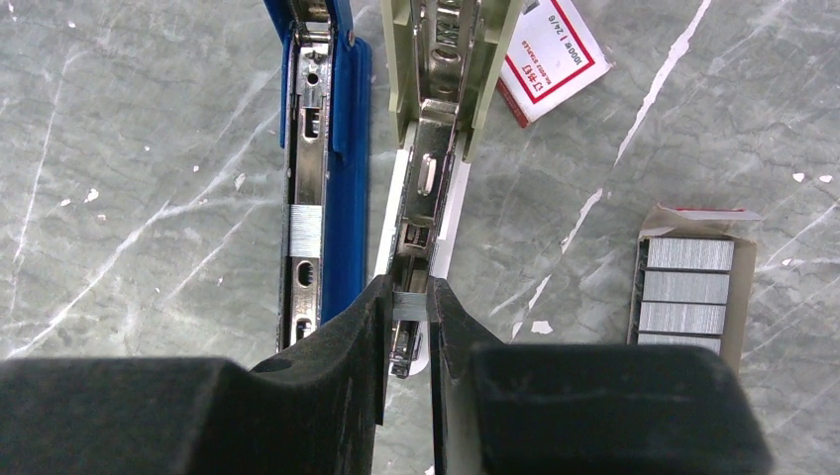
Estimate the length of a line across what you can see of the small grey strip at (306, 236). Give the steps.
True size ≈ 1.9 cm
Opposite edges: (306, 205), (306, 256)
Size in pixels = 256 − 205 = 51 px
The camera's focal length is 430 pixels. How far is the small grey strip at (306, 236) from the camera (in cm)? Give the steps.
Depth = focal length × true size ÷ size in pixels = 430 × 1.9 ÷ 51 = 16.0 cm
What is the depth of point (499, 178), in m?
0.18
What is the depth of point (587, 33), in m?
0.16
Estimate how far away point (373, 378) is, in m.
0.10
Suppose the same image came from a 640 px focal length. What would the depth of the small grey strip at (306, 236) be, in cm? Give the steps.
Depth = focal length × true size ÷ size in pixels = 640 × 1.9 ÷ 51 = 23.8 cm
